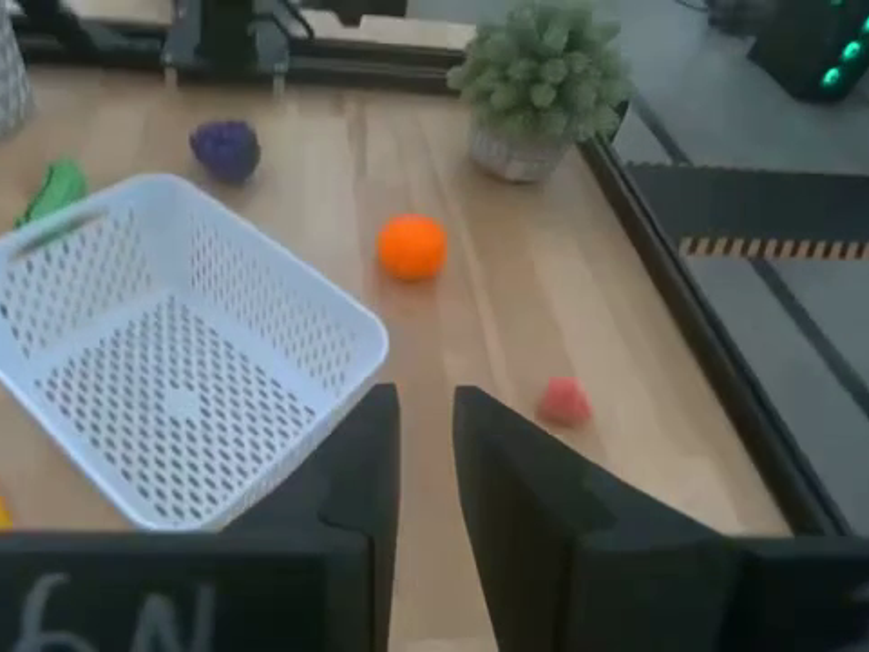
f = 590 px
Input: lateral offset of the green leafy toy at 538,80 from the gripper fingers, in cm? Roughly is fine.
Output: 13 centimeters right
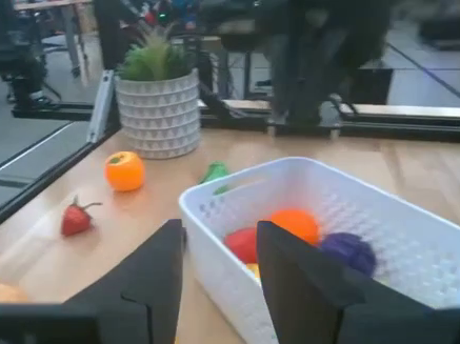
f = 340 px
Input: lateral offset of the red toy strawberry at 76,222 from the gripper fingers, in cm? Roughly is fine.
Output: 13 centimeters left
